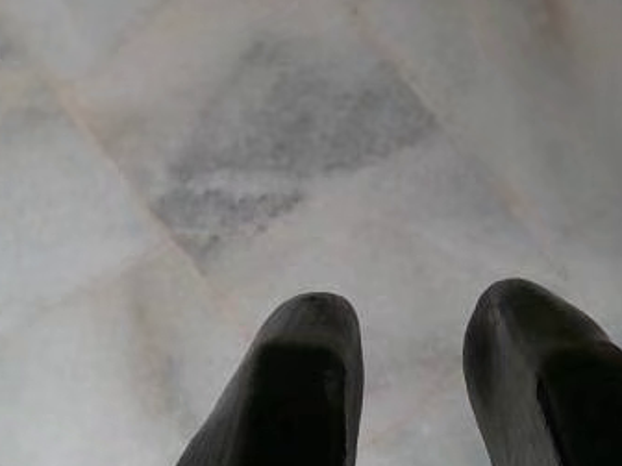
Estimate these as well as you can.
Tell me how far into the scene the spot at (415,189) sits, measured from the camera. 694 mm
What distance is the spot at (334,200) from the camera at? 704 mm
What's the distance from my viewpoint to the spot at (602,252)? 664 mm
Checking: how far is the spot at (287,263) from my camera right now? 705 mm
